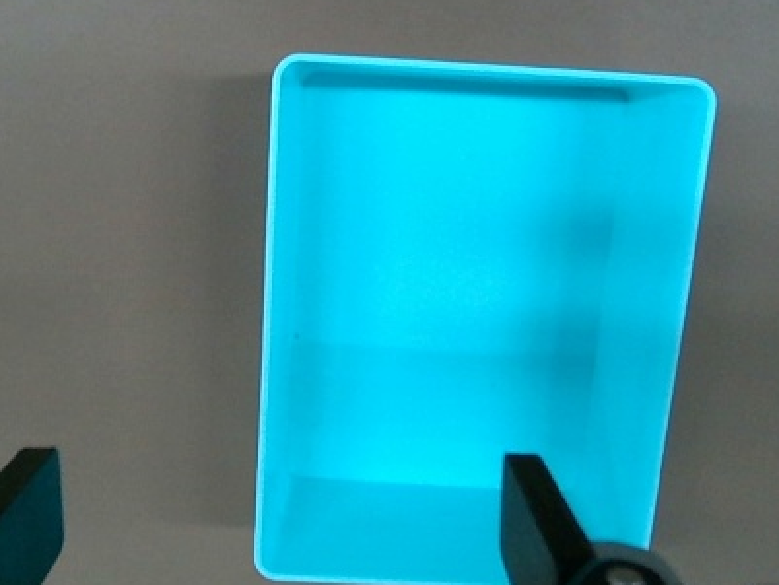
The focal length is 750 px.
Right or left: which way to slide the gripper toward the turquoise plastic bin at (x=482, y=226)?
Right
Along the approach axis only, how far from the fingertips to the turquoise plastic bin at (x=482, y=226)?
14.0 in
